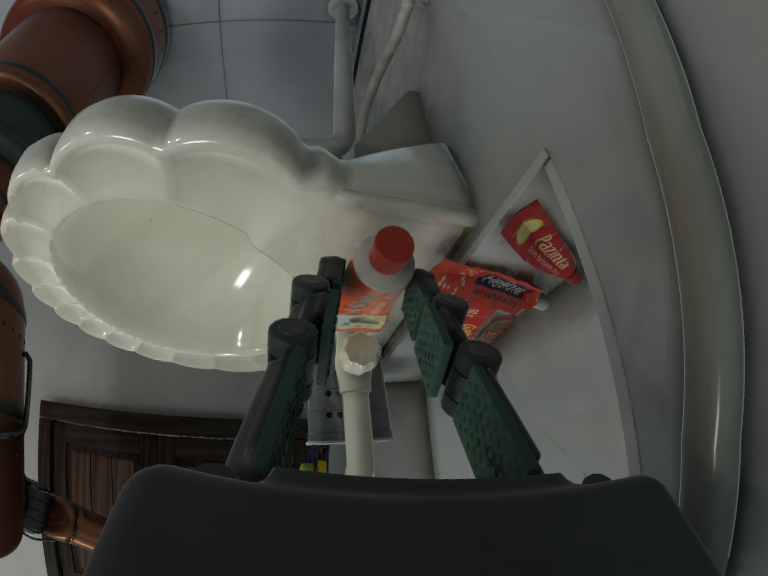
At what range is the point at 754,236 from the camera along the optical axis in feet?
0.202

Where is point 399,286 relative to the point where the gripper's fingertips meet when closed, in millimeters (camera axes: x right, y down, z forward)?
(11, -7, -8)

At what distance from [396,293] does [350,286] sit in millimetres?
23

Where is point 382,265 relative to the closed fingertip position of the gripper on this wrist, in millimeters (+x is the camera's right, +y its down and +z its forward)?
(3, -16, -21)

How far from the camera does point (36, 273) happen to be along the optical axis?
242mm

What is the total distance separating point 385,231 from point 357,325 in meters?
0.151

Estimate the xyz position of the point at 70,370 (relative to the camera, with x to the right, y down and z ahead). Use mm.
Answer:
(-998, 263, 829)

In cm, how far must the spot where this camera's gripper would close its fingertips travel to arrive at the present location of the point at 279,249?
11.3

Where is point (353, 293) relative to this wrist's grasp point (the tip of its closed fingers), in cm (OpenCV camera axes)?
(-1.2, -0.4, 1.4)

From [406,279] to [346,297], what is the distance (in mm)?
46

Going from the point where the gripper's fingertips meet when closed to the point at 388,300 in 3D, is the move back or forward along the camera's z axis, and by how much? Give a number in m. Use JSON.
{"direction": "forward", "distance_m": 0.028}

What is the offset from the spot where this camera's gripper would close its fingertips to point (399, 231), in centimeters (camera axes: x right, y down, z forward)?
(1.0, -3.0, -2.1)

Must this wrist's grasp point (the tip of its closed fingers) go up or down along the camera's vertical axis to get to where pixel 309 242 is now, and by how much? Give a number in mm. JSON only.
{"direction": "up", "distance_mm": 38}

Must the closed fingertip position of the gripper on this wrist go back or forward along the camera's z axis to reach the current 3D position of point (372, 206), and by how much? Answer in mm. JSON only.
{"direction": "forward", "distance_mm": 42}

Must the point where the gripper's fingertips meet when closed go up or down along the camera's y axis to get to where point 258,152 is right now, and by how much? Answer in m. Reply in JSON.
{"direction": "up", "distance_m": 0.074}

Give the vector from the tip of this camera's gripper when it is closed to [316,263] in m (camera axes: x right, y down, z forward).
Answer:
(-0.048, -0.025, 0.105)

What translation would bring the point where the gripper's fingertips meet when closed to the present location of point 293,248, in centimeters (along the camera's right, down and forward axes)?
(-6.1, -3.5, 8.2)

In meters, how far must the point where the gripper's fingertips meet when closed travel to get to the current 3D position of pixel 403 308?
0.024

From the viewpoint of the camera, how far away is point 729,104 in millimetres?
62

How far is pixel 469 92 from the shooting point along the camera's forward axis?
23.8cm
